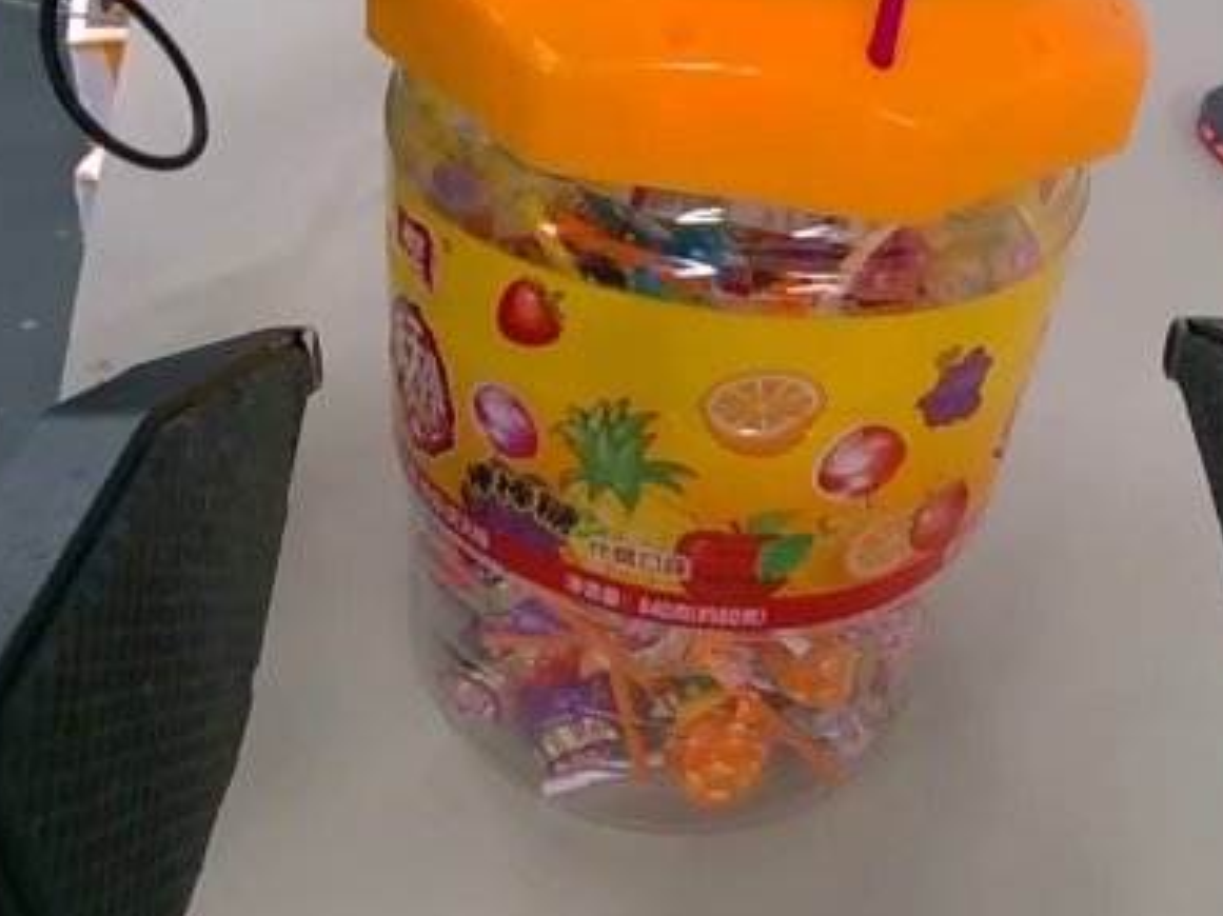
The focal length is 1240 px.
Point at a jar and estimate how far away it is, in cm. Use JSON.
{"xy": [722, 273], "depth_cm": 18.6}
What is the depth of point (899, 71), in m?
0.169
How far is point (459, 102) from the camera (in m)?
0.185
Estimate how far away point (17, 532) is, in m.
0.065
